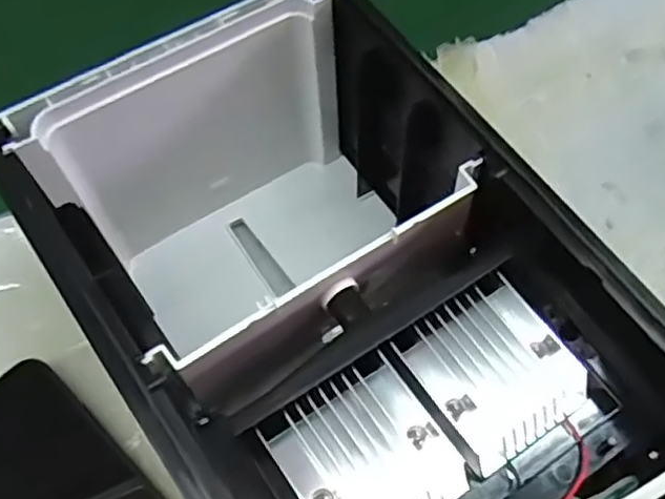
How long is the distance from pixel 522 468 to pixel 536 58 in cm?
35.9

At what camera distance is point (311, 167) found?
502 mm

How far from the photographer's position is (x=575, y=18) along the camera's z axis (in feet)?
1.84

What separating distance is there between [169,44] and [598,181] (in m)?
0.30

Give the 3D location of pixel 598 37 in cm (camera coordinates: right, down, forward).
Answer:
(21.7, -16.8, 55.6)

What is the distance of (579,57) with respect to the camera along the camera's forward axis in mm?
552

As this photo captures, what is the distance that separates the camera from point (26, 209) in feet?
1.06

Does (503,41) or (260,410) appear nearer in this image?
(260,410)

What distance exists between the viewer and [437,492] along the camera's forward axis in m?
0.30

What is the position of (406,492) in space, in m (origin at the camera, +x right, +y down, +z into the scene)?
(0.035, 0.114, 0.302)

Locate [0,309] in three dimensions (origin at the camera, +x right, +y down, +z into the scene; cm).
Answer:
(-21.5, 4.2, 46.0)

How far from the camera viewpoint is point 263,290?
17.33 inches

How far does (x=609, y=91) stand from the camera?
531mm

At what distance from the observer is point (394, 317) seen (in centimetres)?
31.3

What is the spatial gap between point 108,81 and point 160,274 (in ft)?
0.43

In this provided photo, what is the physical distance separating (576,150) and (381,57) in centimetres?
19.7

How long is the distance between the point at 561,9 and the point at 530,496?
42.3cm

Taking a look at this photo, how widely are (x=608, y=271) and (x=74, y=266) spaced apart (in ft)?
0.77

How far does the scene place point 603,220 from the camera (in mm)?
466
